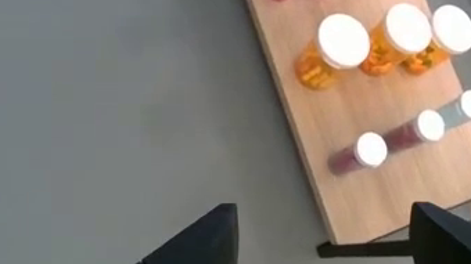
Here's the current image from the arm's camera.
1. Are the gripper fingertips closer than 13 cm to the bottle at column 401, row 33? Write 1 for yes and 0 for no.
0
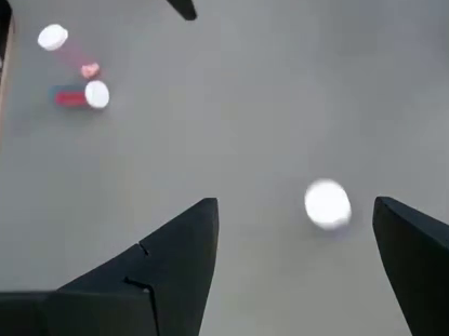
2. Are the gripper fingertips closer than 80 cm to the pink bottle at column 52, row 40? Write 1 for yes and 0 for no.
1
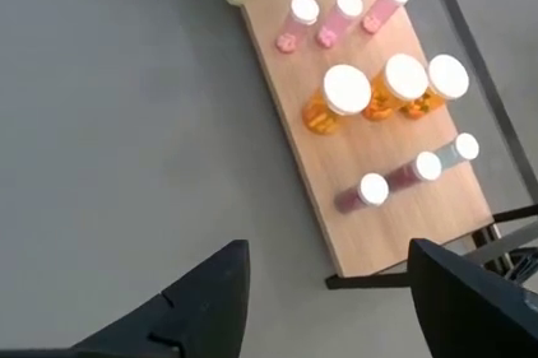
3. Are the gripper fingertips closer than 74 cm to the bottle at column 399, row 80? Write 1 for yes and 0 for no.
1
